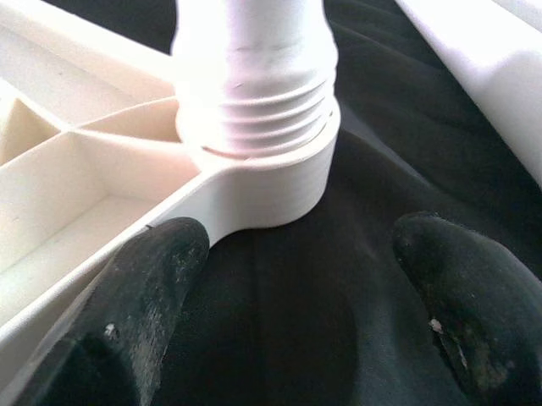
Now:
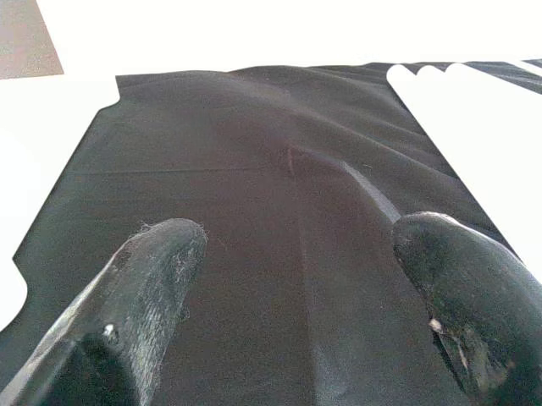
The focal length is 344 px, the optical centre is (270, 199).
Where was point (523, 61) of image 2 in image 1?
out of view
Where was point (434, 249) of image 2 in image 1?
on the gripper
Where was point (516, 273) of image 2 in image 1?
on the gripper
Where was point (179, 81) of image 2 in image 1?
out of view
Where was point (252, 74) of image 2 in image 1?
out of view
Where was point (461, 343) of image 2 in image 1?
on the gripper
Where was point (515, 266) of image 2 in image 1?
on the gripper
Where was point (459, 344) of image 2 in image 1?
on the gripper
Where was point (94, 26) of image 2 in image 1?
out of view
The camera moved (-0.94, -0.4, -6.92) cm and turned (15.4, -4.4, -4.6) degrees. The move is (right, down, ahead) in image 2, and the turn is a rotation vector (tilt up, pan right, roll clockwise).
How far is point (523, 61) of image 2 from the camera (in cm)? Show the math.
In image 1: out of view, so can't triangulate
Estimated depth ≈ 55.7 cm
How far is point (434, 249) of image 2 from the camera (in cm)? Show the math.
In image 1: it moves with the camera, so can't triangulate
Estimated depth ≈ 8.2 cm
